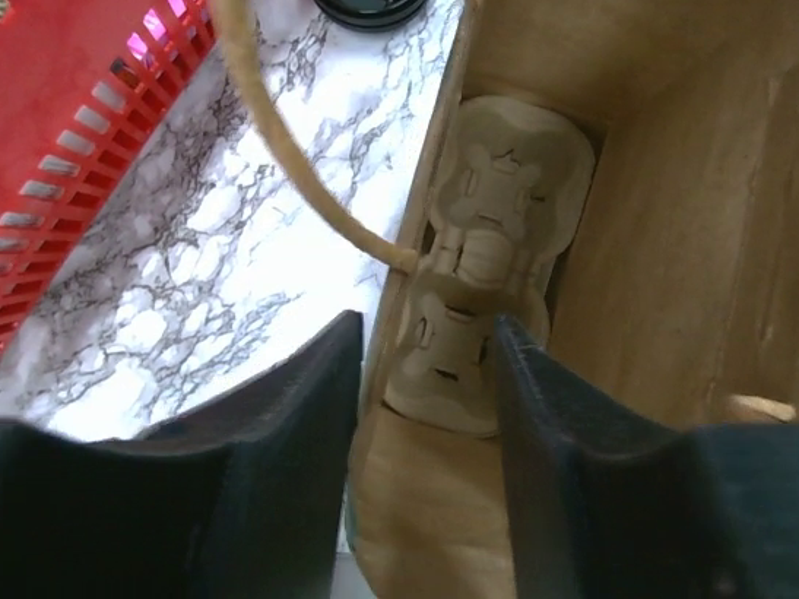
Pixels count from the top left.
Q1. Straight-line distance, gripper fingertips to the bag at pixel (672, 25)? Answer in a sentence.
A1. The distance separating the bag at pixel (672, 25) from the fingertips is 18.7cm.

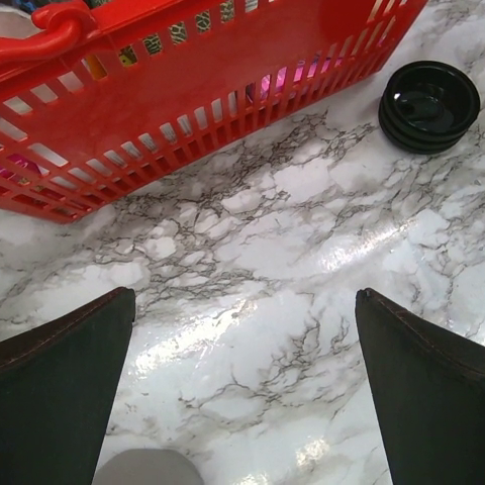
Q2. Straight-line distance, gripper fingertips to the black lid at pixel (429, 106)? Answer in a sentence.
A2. The distance separating the black lid at pixel (429, 106) from the fingertips is 34.1cm.

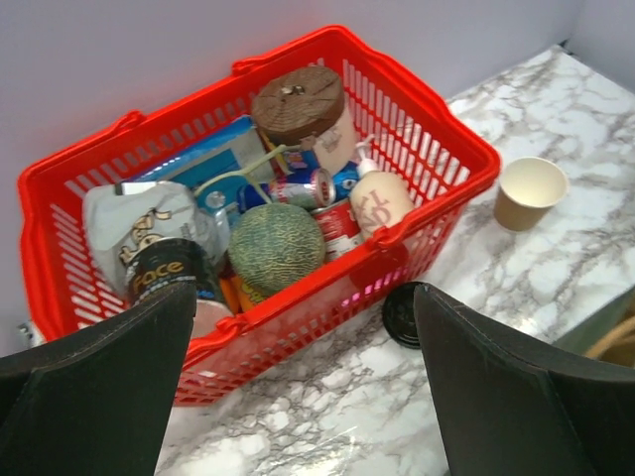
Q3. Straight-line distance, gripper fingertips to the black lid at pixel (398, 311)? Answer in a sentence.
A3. The distance separating the black lid at pixel (398, 311) from the fingertips is 40.6cm.

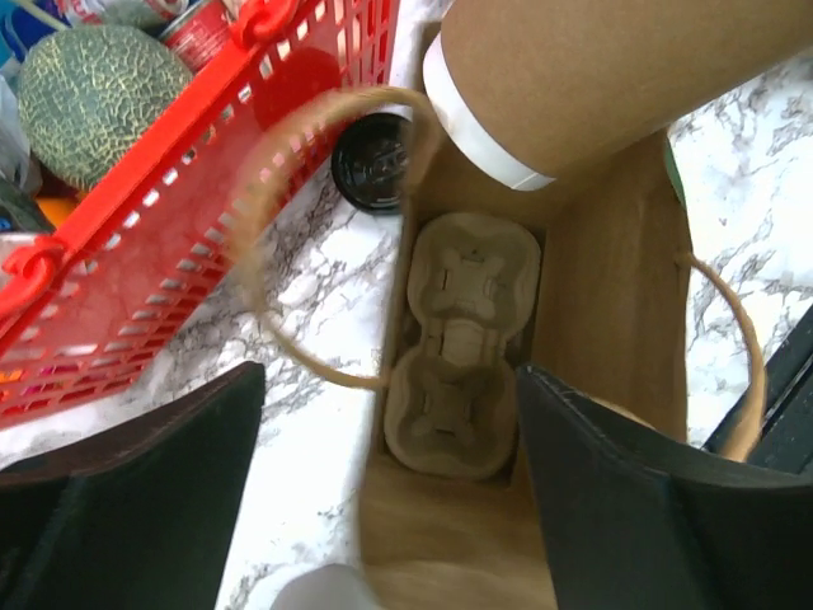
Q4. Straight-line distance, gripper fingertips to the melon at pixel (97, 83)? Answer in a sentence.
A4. The distance separating the melon at pixel (97, 83) from the fingertips is 29.6cm.

